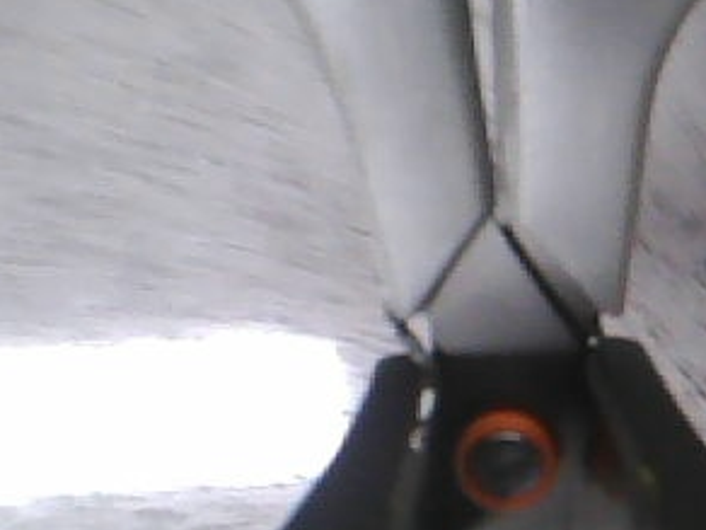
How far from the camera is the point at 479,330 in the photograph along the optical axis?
0.11 meters

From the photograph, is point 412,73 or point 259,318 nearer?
point 412,73

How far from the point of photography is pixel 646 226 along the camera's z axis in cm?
22.8

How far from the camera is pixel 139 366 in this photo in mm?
246

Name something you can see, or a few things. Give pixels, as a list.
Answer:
- scissors (482, 47)

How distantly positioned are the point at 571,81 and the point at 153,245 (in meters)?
0.15

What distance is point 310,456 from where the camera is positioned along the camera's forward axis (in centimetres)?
24.3

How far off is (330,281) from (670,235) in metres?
0.07

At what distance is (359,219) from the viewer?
23.7cm

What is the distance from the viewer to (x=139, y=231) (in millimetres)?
243

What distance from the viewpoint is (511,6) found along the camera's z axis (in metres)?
0.11

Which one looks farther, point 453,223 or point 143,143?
point 143,143

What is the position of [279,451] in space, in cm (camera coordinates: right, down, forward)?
(-1.4, 3.6, 24.4)

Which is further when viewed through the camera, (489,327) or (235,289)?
(235,289)

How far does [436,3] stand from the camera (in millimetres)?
105

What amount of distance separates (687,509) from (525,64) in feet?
0.14

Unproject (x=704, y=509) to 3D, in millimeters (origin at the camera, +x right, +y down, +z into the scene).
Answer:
(25, 17, 85)

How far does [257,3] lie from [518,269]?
0.457ft
